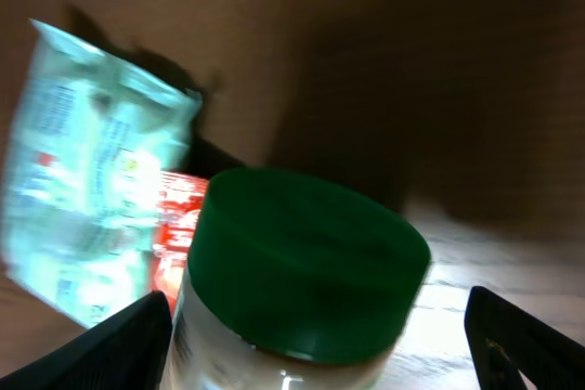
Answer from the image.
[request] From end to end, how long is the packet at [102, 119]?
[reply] 11 cm
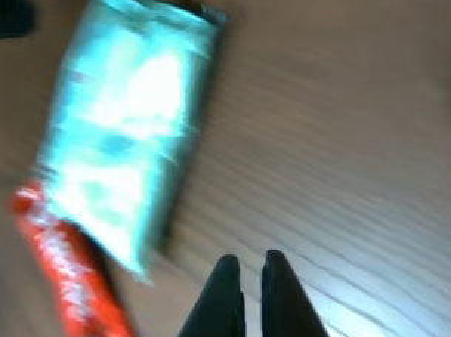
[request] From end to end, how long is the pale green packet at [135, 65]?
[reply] 12 cm
